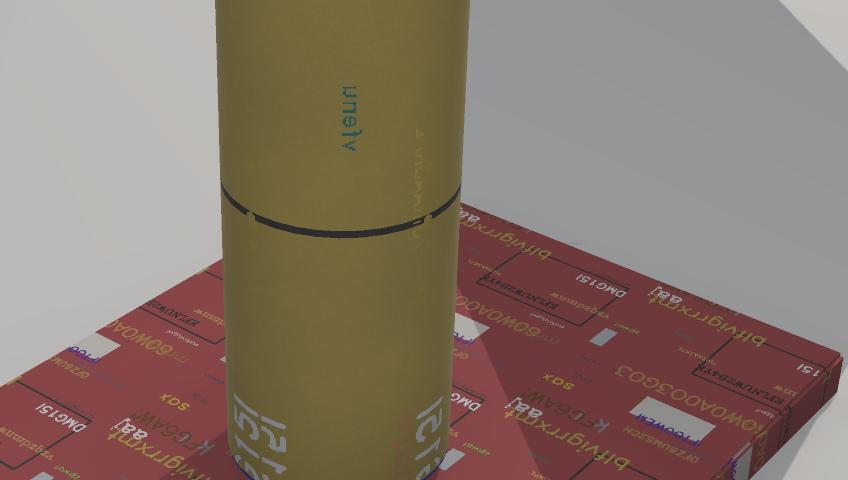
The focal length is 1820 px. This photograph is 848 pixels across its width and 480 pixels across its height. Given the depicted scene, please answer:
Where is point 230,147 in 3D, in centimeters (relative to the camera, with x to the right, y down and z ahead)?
(-4.1, -1.9, 38.2)

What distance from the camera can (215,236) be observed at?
54.8 centimetres

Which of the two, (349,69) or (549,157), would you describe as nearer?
(349,69)

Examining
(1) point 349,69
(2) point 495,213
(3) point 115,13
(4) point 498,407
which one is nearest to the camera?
(1) point 349,69

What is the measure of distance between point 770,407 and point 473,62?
238mm

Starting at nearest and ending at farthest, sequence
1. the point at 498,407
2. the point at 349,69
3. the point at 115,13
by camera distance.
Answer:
the point at 349,69, the point at 498,407, the point at 115,13

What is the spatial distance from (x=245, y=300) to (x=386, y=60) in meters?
0.069

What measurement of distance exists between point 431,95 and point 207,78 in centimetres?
28.4

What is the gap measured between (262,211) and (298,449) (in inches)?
2.35

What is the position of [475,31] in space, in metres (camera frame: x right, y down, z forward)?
(0.019, -0.078, 0.684)

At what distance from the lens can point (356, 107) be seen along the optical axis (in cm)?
36.3

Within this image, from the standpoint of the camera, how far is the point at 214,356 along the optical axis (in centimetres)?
47.1

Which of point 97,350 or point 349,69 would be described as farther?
point 97,350

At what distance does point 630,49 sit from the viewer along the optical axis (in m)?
0.674

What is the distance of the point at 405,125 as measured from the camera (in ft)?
1.210

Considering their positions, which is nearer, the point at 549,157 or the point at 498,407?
the point at 498,407

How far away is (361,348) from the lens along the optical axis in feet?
1.288

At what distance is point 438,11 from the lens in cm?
36.1

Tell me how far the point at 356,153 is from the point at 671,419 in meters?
0.130

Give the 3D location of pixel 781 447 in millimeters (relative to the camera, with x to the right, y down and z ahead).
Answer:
(92, 53, 465)

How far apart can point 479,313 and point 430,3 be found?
150mm

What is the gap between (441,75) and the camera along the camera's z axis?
37.0cm

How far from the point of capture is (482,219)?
537 mm
